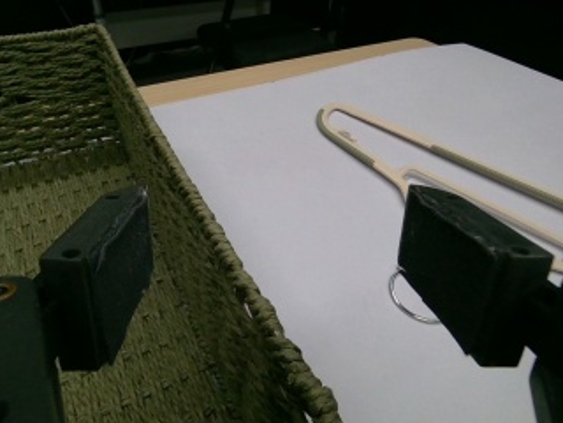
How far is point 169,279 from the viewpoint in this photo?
0.268 metres

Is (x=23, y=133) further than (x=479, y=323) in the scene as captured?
Yes

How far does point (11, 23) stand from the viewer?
1513mm

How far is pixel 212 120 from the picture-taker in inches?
17.31

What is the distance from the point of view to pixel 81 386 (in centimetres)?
20.9

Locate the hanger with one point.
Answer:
(446, 159)

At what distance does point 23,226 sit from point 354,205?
28.1 cm

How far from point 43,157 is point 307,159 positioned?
26.2 cm

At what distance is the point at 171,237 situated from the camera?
23.1cm

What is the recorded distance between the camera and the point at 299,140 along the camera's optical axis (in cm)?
42.4

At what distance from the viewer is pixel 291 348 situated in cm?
11.6

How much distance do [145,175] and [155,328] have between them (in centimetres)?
10.9

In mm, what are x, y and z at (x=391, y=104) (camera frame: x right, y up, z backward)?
(141, 137, -503)

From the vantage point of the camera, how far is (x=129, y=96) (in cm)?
24.1

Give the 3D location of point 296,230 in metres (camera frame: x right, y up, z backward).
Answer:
(0.012, -0.015, -0.322)

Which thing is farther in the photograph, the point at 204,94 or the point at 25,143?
the point at 204,94

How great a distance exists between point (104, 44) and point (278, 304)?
0.800 feet

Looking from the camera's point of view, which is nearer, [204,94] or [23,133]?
[23,133]
